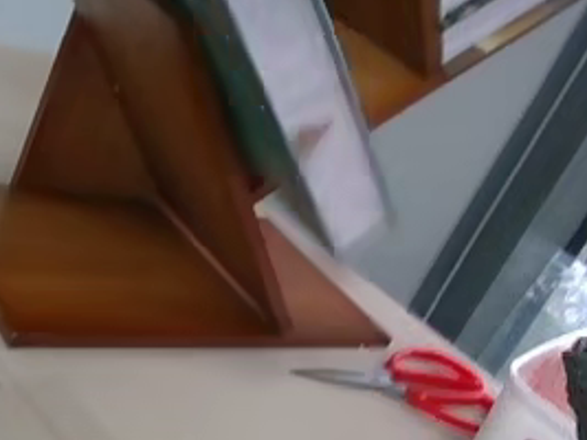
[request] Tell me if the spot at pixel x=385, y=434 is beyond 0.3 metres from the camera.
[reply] yes
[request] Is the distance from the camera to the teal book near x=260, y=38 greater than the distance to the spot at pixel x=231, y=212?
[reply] no
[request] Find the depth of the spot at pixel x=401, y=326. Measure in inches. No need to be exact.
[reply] The spot at pixel x=401, y=326 sits about 25 inches away.
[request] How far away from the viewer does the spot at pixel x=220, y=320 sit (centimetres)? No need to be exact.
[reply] I'd say 48 centimetres.
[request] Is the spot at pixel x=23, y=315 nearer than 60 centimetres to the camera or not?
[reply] yes
